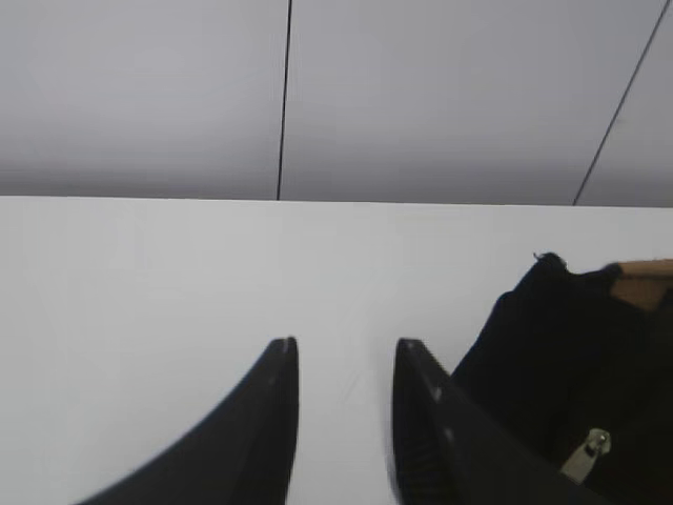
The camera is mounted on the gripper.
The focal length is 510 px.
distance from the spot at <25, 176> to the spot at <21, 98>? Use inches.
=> The distance is about 3.8 in.
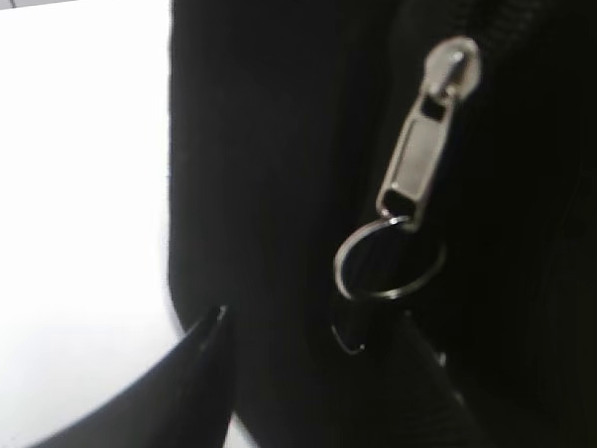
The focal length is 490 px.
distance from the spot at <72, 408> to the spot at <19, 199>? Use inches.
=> The distance is about 4.3 in.
